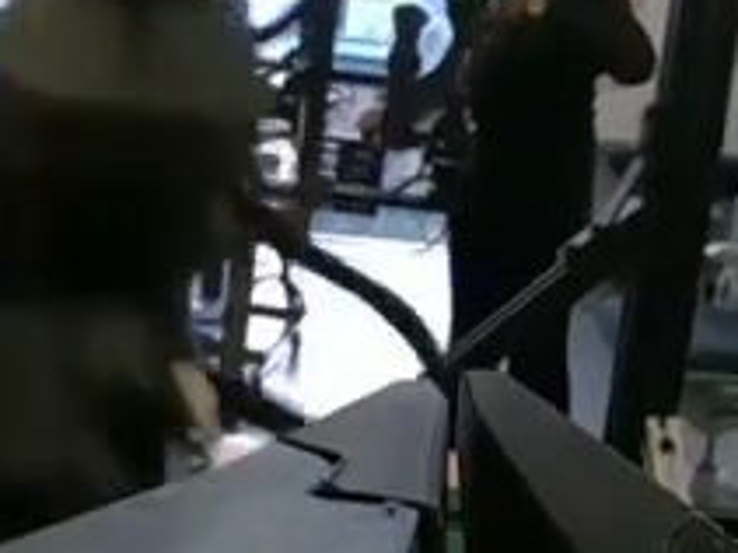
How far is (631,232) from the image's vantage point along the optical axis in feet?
2.259

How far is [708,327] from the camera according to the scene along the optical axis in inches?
106.78

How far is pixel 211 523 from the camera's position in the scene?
6.9 cm

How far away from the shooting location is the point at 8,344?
22.7 centimetres

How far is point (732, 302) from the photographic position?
2891 millimetres

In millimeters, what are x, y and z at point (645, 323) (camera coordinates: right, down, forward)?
(169, 28, 701)

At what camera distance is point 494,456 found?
86mm

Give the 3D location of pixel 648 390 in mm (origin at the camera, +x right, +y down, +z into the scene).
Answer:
(173, 70, 710)

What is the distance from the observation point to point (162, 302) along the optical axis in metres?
0.276

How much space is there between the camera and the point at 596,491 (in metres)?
0.079

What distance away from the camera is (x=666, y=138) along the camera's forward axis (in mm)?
676
